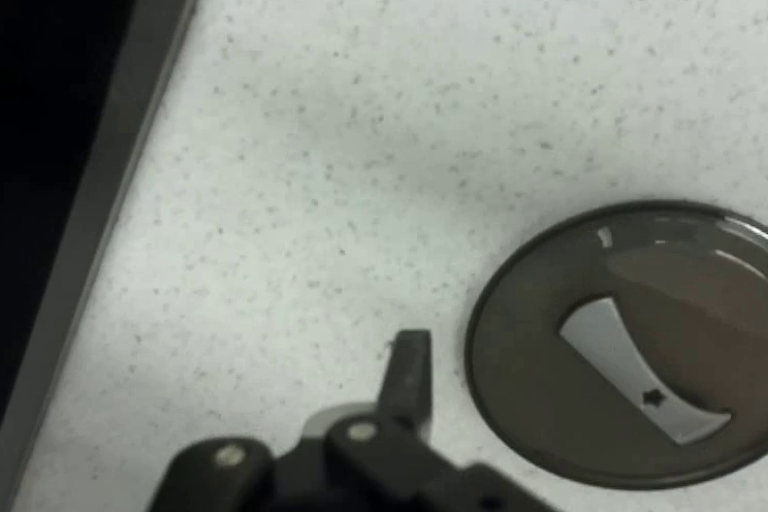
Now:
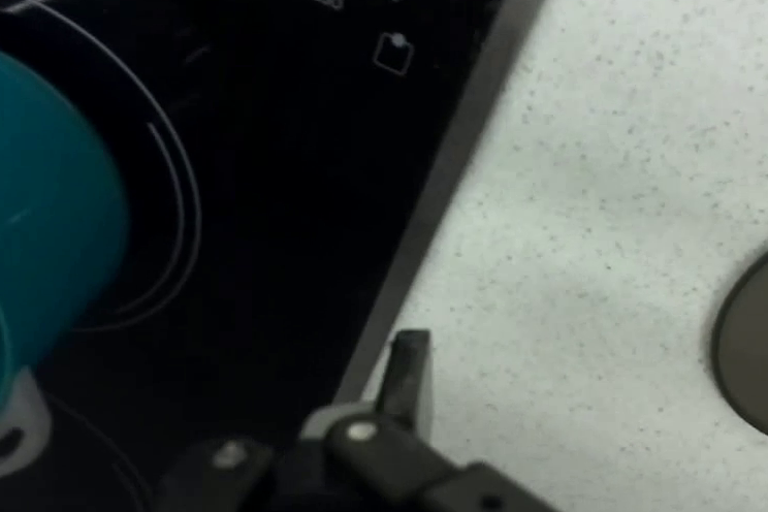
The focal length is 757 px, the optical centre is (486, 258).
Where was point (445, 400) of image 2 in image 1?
[159, 403]
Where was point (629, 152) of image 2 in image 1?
[356, 107]
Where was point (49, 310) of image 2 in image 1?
out of view
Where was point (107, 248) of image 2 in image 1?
out of view
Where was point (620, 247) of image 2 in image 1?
[355, 227]
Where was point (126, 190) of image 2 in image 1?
out of view
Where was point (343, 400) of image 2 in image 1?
[29, 397]
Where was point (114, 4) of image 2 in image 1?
out of view
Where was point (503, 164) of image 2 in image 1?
[202, 110]
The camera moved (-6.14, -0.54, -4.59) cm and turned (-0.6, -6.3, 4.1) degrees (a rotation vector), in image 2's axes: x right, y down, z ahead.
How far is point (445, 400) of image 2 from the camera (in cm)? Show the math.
Match in image 1: (159, 403)
Lens distortion: small
Corrected for the turn = (159, 403) rotated by (0.6, 6.3, -4.1) degrees = (264, 408)
Parallax in x = 264 - 445 = -181 px
Pixels from centre = 264 - 486 = -222 px
Depth = (focal length · move right - pixels from centre · move ahead) / parallax = (757 · (-6.14) - (-222) · (-4.59)) / (-181) = (-4647.98 - 1018.98) / (-181) = -5666.96 / (-181) = 31.3 cm
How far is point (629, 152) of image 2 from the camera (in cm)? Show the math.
Match in image 1: (356, 107)
Lens distortion: small
Corrected for the turn = (356, 107) rotated by (0.6, 6.3, -4.1) degrees = (430, 107)
Parallax in x = 430 - 629 = -199 px
Pixels from centre = 430 - 486 = -56 px
Depth = (focal length · move right - pixels from centre · move ahead) / parallax = (757 · (-6.14) - (-56) · (-4.59)) / (-199) = (-4647.98 - 257.04) / (-199) = -4905.02 / (-199) = 24.6 cm
